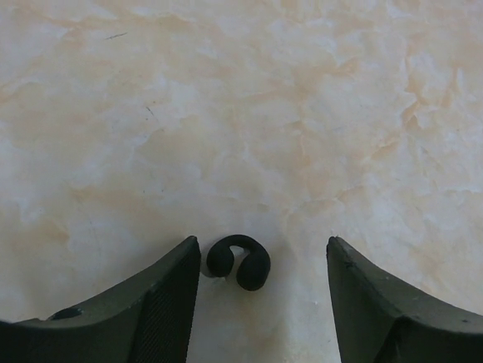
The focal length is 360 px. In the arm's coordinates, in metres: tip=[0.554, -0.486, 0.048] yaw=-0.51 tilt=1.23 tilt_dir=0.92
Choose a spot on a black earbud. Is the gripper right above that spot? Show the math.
Black earbud: at (240, 262)
Spot straight below the gripper: (256, 250)
Gap right in the picture: about -0.006 m
Gap up in the picture: about -0.004 m
Picture right, in the arm's axes = (cos(yaw), sin(yaw)) = (cos(-0.51), sin(-0.51)) = (0.873, -0.488)
Picture up, in the arm's axes = (-sin(yaw), cos(yaw)) = (0.488, 0.873)
Move = gap right * picture right + gap up * picture up = -0.006 * (0.873, -0.488) + (-0.004) * (0.488, 0.873) = (-0.007, -0.001) m
Target = tip + move = (0.554, -0.486) + (-0.007, -0.001) = (0.547, -0.487) m
Distance to move = sqrt((-0.007)^2 + (-0.001)^2) = 0.007 m
Lined up (within 0.02 m)? 0.007 < 0.02, so yes
